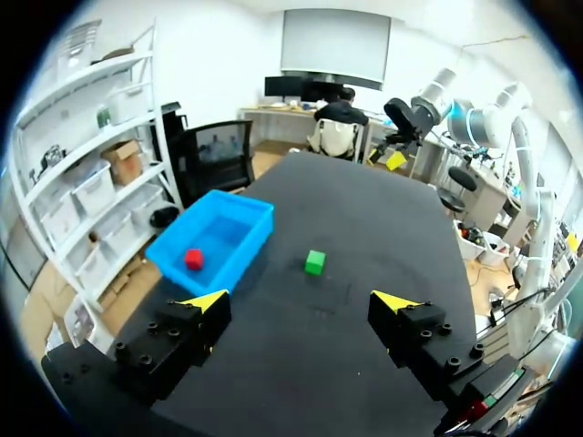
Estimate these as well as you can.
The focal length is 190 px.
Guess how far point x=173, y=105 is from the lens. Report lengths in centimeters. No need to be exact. Approximately 121 centimeters
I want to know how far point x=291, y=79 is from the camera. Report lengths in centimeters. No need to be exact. Approximately 238 centimeters
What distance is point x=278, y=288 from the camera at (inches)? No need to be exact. Approximately 13 inches
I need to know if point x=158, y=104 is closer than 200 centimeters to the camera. Yes
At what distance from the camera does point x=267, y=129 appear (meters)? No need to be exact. Approximately 3.08 meters
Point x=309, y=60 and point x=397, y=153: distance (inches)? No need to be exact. Approximately 130 inches
